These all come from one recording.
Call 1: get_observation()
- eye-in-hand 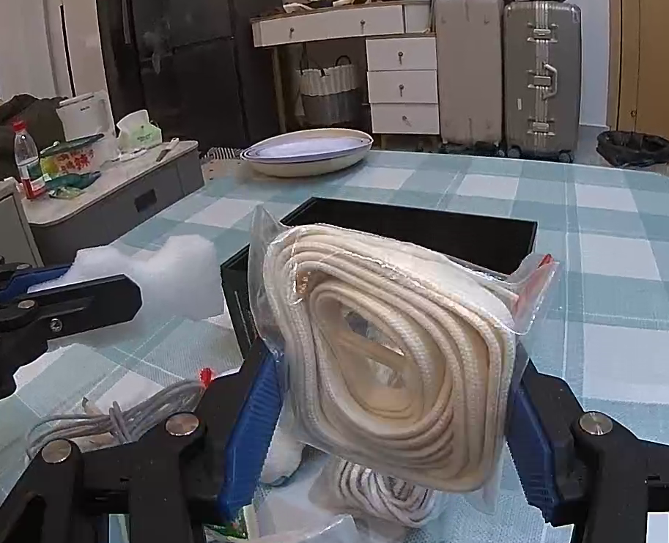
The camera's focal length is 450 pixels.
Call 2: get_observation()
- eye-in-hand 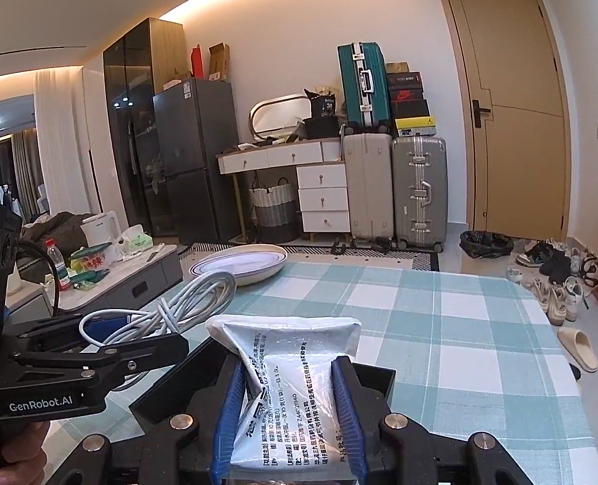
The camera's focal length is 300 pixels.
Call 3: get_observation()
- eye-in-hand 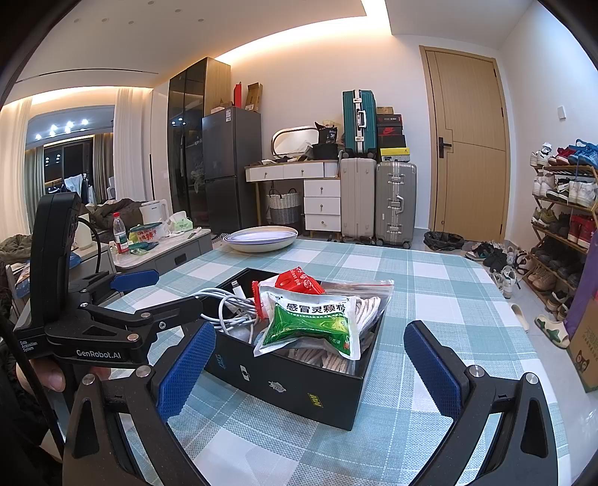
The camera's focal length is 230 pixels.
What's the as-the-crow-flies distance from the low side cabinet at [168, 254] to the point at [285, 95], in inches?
90.3
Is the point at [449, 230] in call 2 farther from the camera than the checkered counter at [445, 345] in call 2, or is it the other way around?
point at [449, 230] in call 2
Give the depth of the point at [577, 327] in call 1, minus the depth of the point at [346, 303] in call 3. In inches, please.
3.8
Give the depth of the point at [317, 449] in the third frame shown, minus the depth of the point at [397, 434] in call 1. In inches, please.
1.1
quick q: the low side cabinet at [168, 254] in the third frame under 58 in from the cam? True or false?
True.
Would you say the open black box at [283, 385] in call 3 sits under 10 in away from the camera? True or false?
True.
